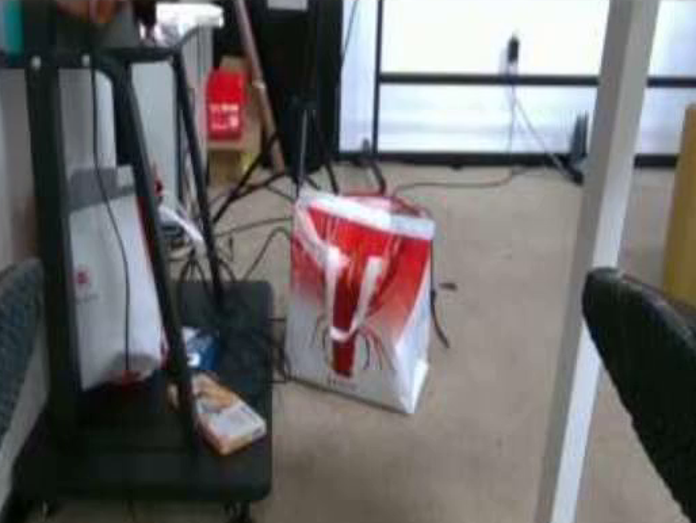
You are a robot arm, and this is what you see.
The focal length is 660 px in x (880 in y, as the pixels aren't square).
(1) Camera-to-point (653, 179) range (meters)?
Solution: 3.13 metres
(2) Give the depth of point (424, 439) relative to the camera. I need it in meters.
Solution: 1.35 metres
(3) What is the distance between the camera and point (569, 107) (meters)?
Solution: 3.10 metres
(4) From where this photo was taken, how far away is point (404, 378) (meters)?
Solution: 1.39 metres
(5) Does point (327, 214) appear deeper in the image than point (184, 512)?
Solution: Yep
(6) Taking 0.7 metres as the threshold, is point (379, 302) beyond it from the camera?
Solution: Yep
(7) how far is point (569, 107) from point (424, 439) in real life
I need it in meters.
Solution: 2.10 metres
